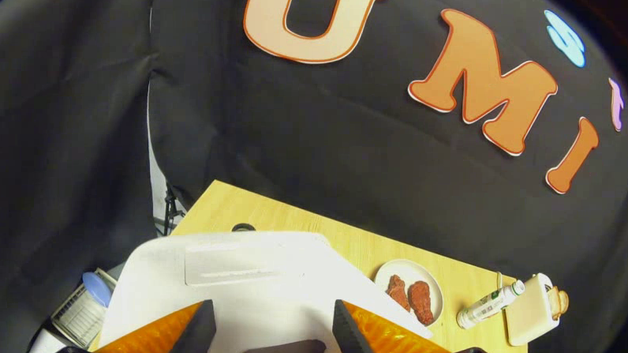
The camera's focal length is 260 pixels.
> I'm wondering how far the surface at [109, 65] is from the surface at [350, 79].
approx. 59.1 cm
> I'm wondering how far the surface at [230, 198] is from the surface at [261, 81].
approx. 33.1 cm
> I'm wondering how far the surface at [305, 114] is from the surface at [145, 133].
approx. 55.1 cm
> Which lies at the greater depth: the surface at [305, 114] or the surface at [145, 133]?
the surface at [145, 133]
> depth from camera for the surface at [187, 139]
approx. 72.2 cm
> Give me the range from the camera to the surface at [261, 81].
approx. 55.3 cm
> nearer the camera? the surface at [230, 198] or the surface at [350, 79]
the surface at [350, 79]
